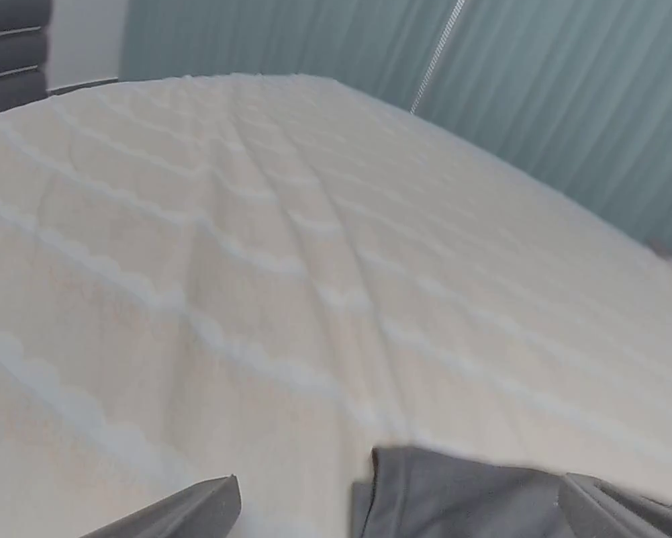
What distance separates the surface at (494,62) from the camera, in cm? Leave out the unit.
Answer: 122.9
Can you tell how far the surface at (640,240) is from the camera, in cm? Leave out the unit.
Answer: 132.0
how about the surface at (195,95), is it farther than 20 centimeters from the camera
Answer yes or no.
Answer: Yes.
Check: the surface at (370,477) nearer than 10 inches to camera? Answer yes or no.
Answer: Yes.
